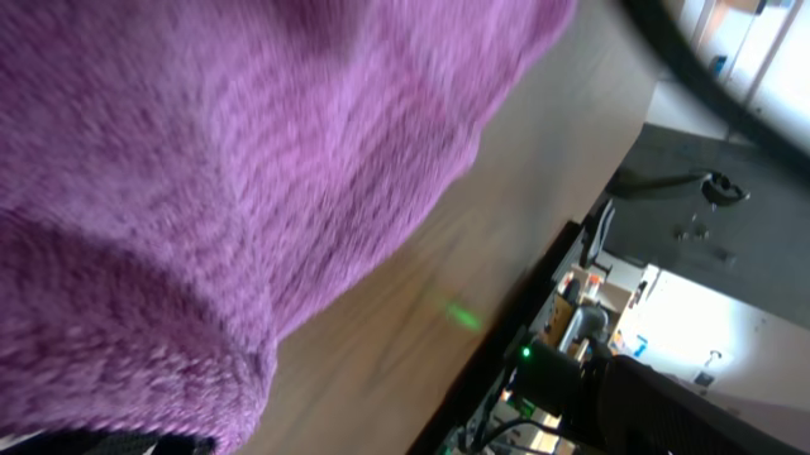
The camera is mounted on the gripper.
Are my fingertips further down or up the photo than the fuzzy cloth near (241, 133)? down
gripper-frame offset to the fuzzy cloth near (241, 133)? left 4.3cm, up 4.7cm, forward 3.8cm
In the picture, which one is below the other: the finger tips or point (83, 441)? point (83, 441)
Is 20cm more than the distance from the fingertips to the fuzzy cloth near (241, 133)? yes
